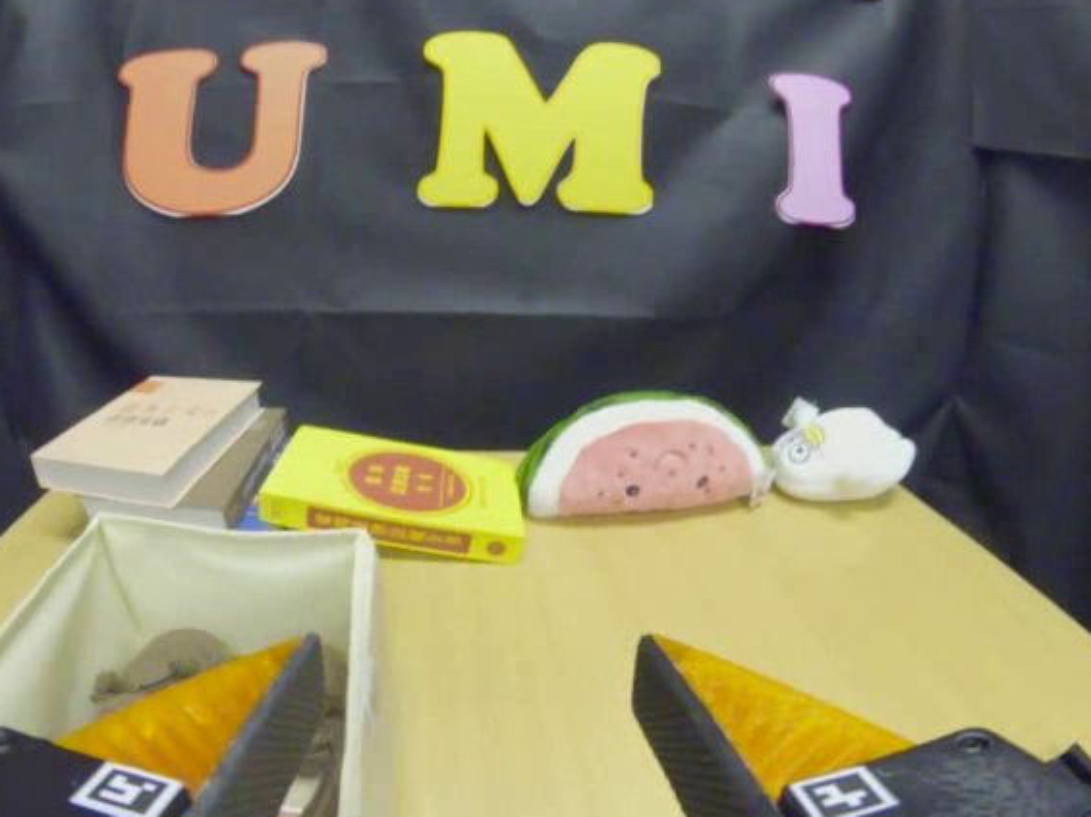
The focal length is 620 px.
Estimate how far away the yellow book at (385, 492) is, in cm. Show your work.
Actual size ≈ 26.9 cm
Endpoints: (270, 472), (523, 517)
Size in the image = sqrt((523 - 270)^2 + (517 - 472)^2) = 257 px
Depth = focal length * actual size / size in the image = 620 * 26.9 / 257 = 64.9 cm
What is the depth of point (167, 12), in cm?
77.5
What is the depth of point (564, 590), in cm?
55.8
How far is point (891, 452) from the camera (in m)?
0.69
